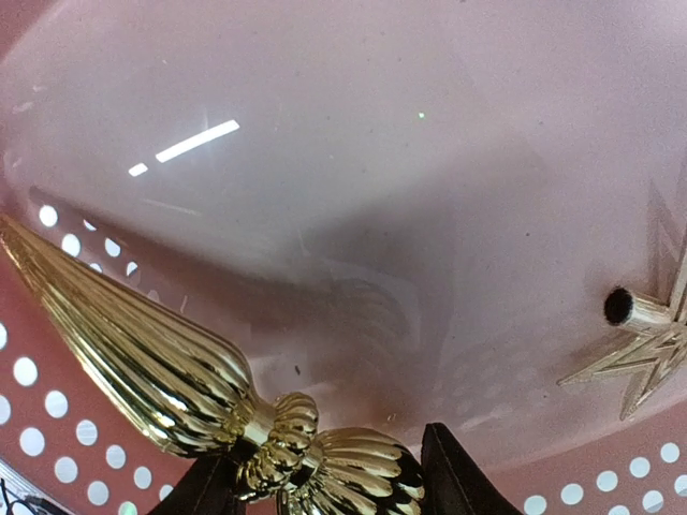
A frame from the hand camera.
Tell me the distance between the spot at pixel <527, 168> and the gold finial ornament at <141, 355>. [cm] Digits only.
8.8
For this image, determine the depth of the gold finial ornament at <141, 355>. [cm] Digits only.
6.9
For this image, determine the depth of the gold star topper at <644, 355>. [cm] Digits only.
8.7
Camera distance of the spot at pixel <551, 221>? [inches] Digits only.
2.7
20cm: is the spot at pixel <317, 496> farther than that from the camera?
no
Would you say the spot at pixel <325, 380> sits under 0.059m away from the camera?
no
